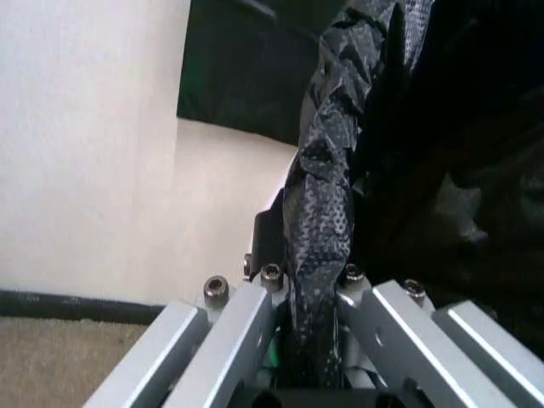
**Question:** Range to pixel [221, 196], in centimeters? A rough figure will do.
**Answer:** Approximately 47 cm

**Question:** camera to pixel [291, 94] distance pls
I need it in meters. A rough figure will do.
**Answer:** Approximately 0.37 m

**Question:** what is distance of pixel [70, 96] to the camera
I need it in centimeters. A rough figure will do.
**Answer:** Approximately 34 cm

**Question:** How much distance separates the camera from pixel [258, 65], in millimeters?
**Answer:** Approximately 334 mm

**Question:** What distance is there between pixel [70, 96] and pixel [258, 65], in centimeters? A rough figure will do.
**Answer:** Approximately 24 cm

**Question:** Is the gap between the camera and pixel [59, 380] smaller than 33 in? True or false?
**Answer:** True

